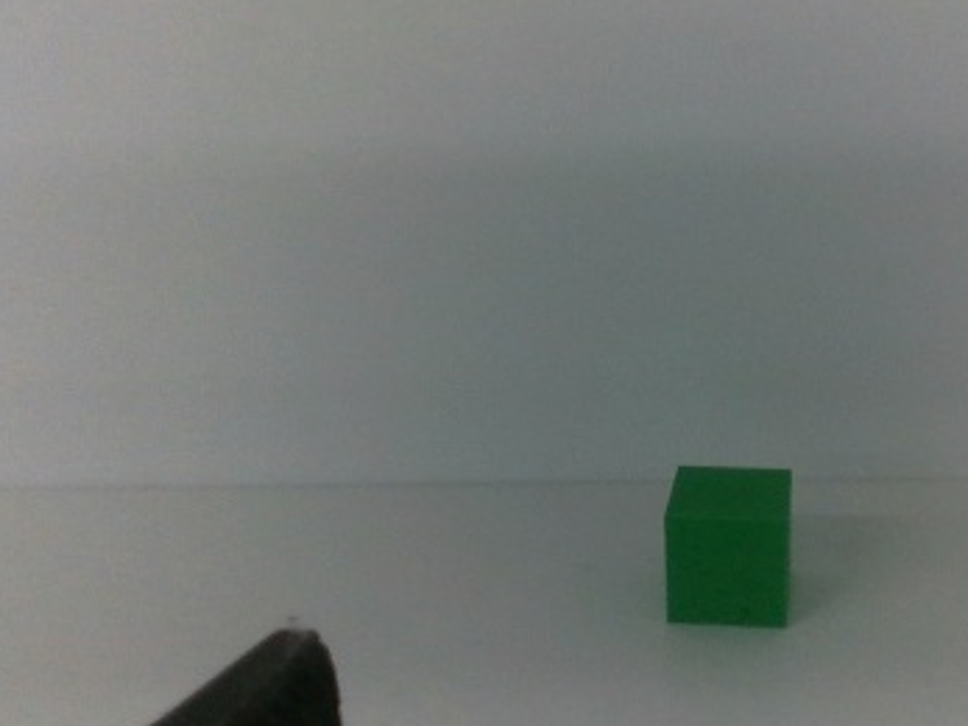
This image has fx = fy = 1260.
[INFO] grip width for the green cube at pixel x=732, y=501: 5.1 cm
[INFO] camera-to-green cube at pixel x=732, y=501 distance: 53.9 cm
